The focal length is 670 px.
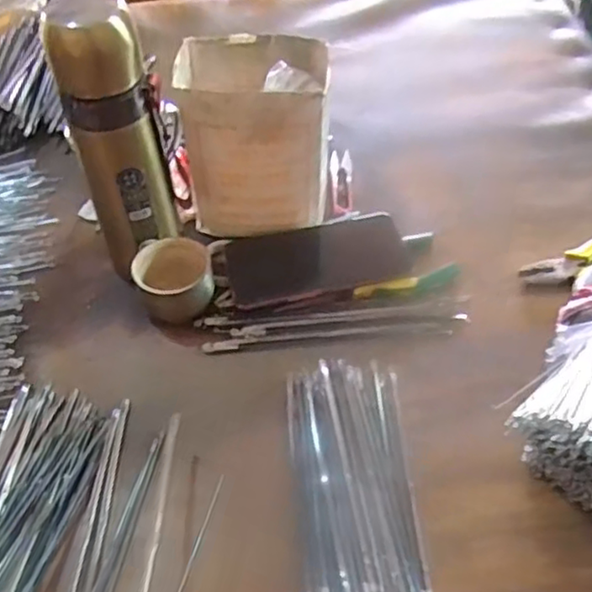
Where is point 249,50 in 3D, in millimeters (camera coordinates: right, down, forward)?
(-40, -211, 569)

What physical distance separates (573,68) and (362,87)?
243 mm

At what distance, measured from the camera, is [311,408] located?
484 mm

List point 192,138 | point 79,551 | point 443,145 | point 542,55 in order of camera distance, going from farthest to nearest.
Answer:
point 542,55 > point 443,145 > point 192,138 > point 79,551

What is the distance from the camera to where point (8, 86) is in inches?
28.67

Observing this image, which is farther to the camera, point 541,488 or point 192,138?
point 192,138

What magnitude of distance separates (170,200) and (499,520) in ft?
1.149

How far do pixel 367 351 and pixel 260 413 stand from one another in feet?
0.328

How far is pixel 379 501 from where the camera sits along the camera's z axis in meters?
0.437

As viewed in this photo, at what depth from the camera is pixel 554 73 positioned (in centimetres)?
76.6

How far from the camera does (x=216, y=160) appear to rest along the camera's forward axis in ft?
1.795

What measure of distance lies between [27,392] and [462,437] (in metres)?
0.326

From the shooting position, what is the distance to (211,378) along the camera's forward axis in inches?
20.39

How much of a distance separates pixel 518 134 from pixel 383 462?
1.335 ft

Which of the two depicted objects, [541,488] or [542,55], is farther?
[542,55]

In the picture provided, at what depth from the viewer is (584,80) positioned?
76.0 cm

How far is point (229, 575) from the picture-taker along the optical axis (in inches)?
16.67

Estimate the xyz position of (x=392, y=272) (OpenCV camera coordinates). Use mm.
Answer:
(83, -21, 575)

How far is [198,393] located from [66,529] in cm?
13.1

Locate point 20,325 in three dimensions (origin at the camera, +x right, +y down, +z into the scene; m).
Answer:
(-0.230, 0.025, 0.553)

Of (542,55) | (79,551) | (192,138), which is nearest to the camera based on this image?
(79,551)

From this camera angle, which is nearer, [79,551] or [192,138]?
[79,551]

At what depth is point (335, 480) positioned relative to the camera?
0.447m
